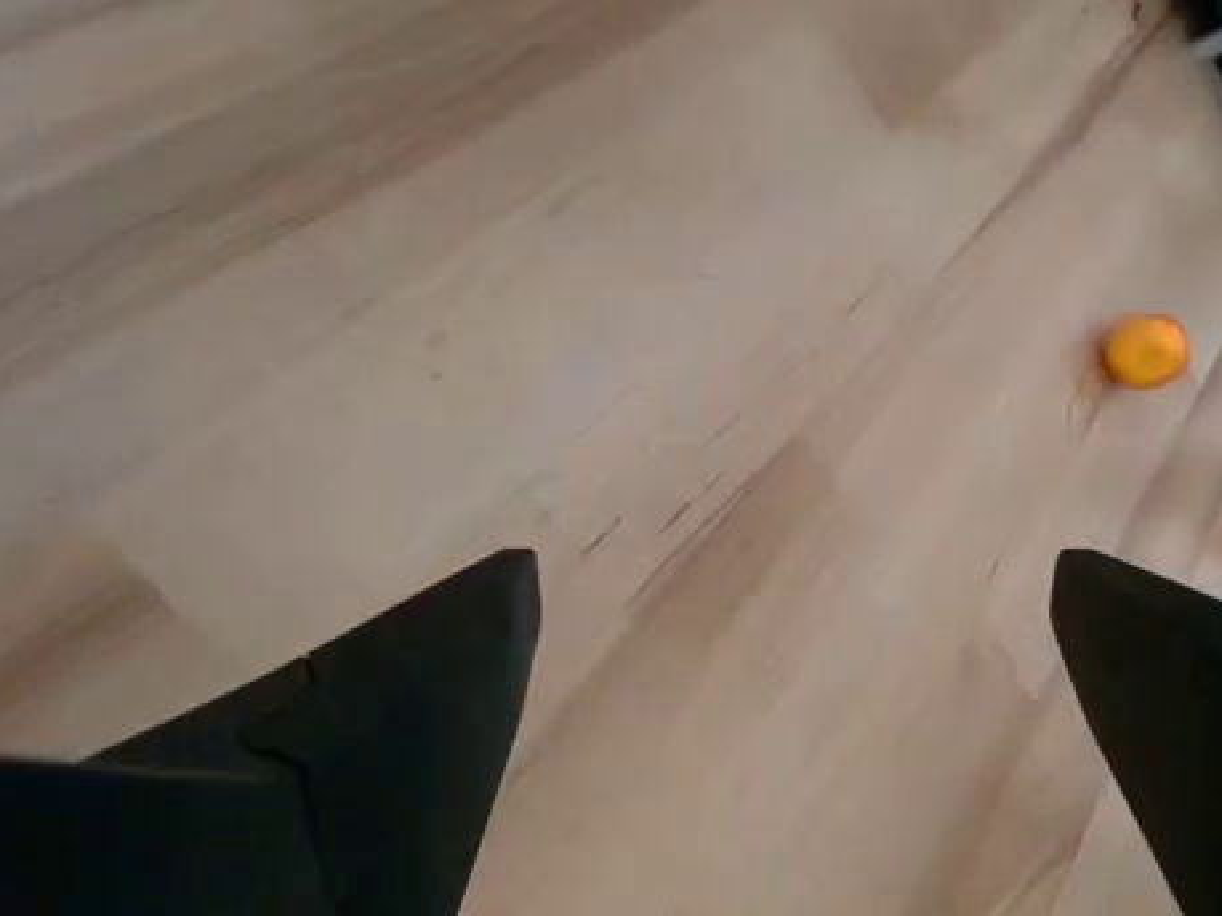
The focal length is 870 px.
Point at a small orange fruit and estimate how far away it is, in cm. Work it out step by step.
Location: (1148, 344)
Edges: (1146, 315), (1146, 387)
Size in the image = 387 − 315 = 72 px
Real size ≈ 2.8 cm
Distance = focal length × real size / size in the image = 870 × 2.8 / 72 = 33.8 cm
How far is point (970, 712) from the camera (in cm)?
27.6
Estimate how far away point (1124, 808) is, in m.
0.32
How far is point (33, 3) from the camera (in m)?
0.15
